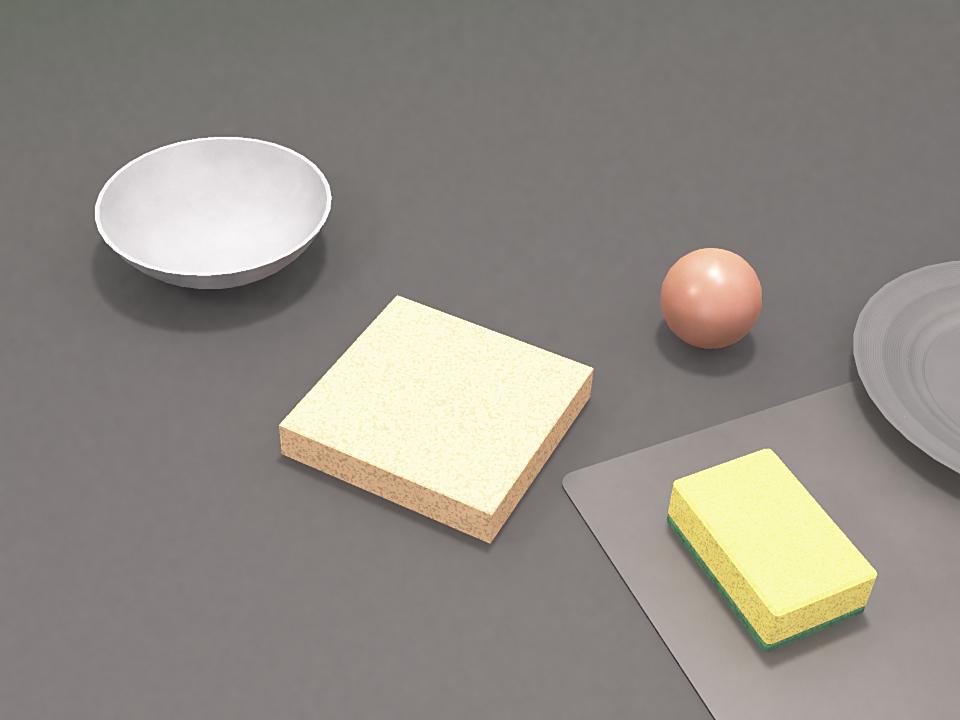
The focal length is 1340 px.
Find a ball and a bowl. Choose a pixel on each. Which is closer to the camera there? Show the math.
Ball: at (711, 298), depth ≈ 86.0 cm
Bowl: at (213, 211), depth ≈ 99.4 cm
Compare the depths: 86.0 < 99.4
Closer: ball
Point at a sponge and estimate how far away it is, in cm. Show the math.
Pixel: (769, 549)
Edges: (713, 468), (829, 625)
Span in pixels = sqrt((829 - 713)^2 + (625 - 468)^2) = 195 px
Physical span ≈ 10.8 cm
Distance from the camera = focal length * physical span / span in pixels = 1340 * 10.8 / 195 = 74.2 cm
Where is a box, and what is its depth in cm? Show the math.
Pixel: (438, 416)
Edges: (332, 366), (547, 458)
Span in pixels = sqrt((547 - 332)^2 + (458 - 366)^2) = 234 px
Physical span ≈ 14.8 cm
Distance from the camera = focal length * physical span / span in pixels = 1340 * 14.8 / 234 = 84.8 cm
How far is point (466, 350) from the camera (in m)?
0.858
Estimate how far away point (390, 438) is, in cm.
79.9
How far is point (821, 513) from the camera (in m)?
0.752
